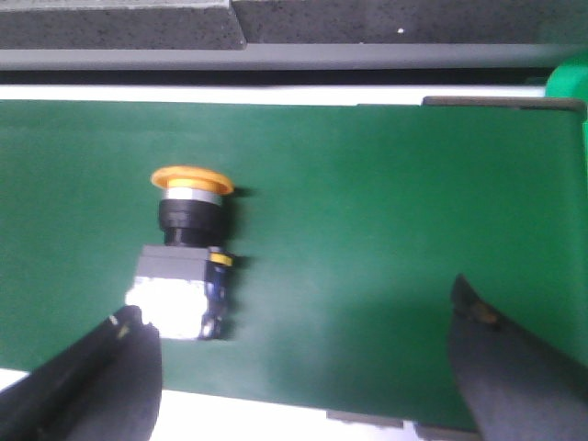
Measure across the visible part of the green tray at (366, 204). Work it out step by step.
Real span ~ 14.6 cm
Edge pixels: (291, 403), (295, 106)
Span in pixels = sqrt((295 - 291)**2 + (403 - 106)**2) = 297 px
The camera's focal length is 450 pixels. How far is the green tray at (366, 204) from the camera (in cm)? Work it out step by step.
Depth = focal length * real span / span in pixels = 450 * 14.6 / 297 = 22.1 cm
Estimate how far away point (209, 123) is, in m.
0.25
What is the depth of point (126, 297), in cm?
22.6
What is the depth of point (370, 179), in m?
0.23
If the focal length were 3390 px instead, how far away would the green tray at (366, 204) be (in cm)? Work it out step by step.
Depth = focal length * real span / span in pixels = 3390 * 14.6 / 297 = 166.6 cm
